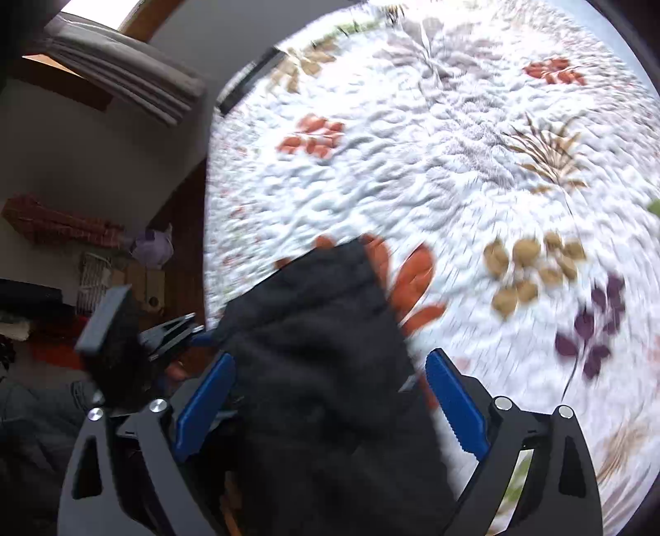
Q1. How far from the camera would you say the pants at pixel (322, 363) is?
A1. It's about 178 mm away.

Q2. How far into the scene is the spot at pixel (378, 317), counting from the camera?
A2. About 171 mm from the camera.

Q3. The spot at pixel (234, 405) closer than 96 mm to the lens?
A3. no

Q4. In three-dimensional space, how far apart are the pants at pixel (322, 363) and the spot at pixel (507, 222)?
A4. The distance is about 166 mm.

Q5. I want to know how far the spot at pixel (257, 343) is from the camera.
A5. It's about 204 mm away.

